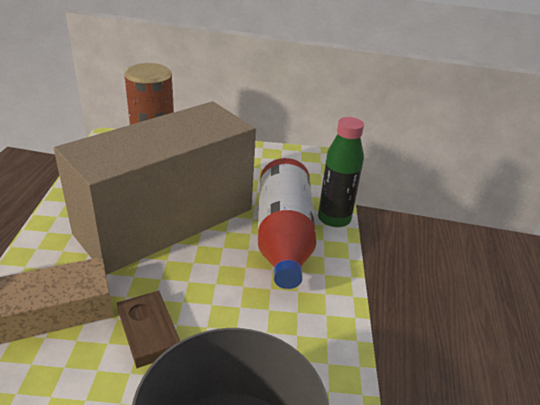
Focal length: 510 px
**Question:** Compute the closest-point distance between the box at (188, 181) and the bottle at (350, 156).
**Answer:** 8.8 centimetres

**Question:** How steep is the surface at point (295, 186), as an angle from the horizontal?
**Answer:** 17°

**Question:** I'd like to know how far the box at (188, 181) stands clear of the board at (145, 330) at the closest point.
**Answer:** 5.7 centimetres

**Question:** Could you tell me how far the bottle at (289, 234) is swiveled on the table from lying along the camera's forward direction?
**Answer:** 2°

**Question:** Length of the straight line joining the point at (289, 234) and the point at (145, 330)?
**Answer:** 17.7 centimetres

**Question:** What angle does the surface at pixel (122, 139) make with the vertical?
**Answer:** 90°

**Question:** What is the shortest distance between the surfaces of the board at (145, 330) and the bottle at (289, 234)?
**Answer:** 11.1 centimetres

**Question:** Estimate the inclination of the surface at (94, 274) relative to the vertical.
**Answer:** 90°

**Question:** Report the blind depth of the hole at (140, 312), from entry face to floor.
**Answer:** 0.4 centimetres

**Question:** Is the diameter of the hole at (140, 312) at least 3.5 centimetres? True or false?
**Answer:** false

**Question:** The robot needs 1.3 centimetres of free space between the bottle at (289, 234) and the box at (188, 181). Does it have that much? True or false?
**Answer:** false

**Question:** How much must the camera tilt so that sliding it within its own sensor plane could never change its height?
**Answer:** 54°

